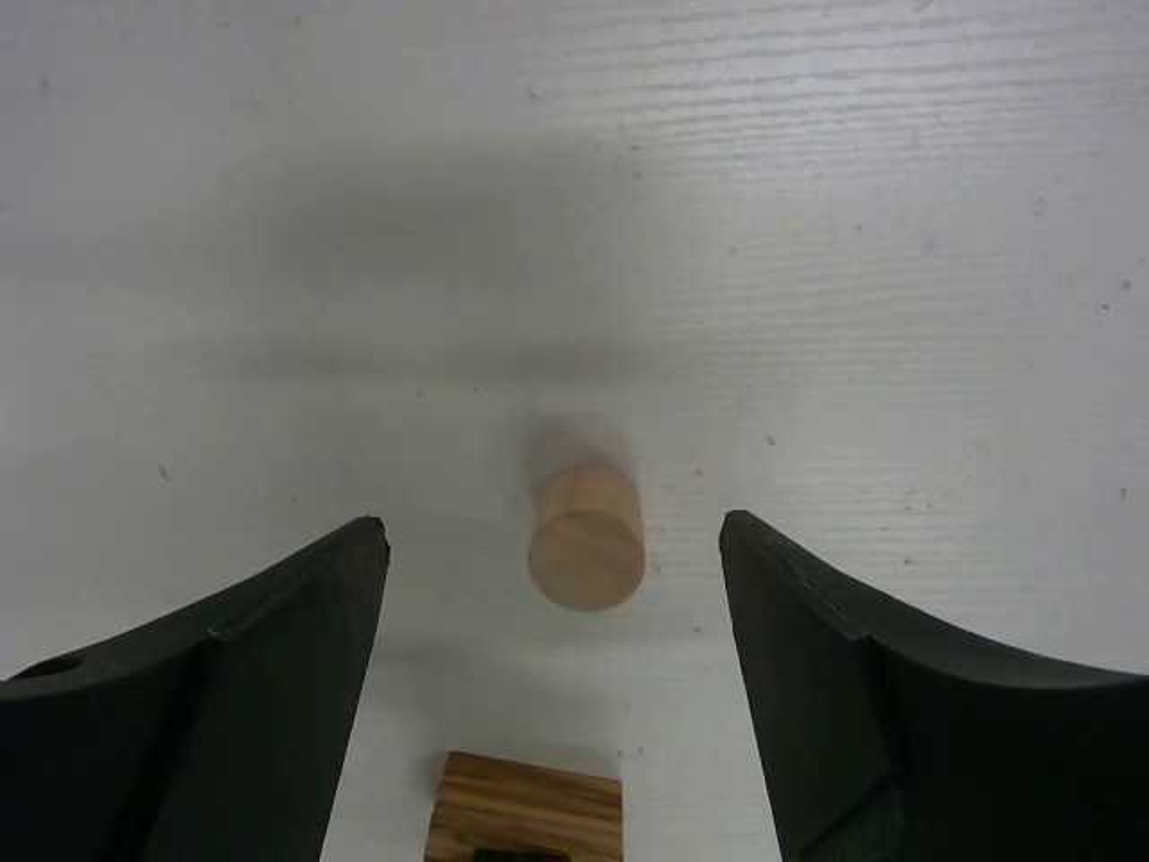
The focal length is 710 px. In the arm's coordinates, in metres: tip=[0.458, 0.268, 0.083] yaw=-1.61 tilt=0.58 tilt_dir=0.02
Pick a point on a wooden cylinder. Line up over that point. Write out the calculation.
Wooden cylinder: pixel (587, 552)
Spot straight below the gripper: (567, 452)
Error right in the image ~ 0.006 m
Error up in the image ~ -0.016 m
Image right, in the arm's axes = (cos(yaw), sin(yaw)) = (cos(-1.61), sin(-1.61)) = (-0.039, -0.999)
Image up, in the arm's axes = (-sin(yaw), cos(yaw)) = (0.999, -0.039)
Move = error right * image right + error up * image up = 0.006 * (-0.039, -0.999) + (-0.016) * (0.999, -0.039) = (-0.016, -0.005) m
Goal = tip + move = (0.458, 0.268) + (-0.016, -0.005) = (0.442, 0.263) m
Length of the move = sqrt((-0.016)**2 + (-0.005)**2) = 0.017 m
Lined up before the move (within 0.02 m)? 0.017 < 0.02, so yes
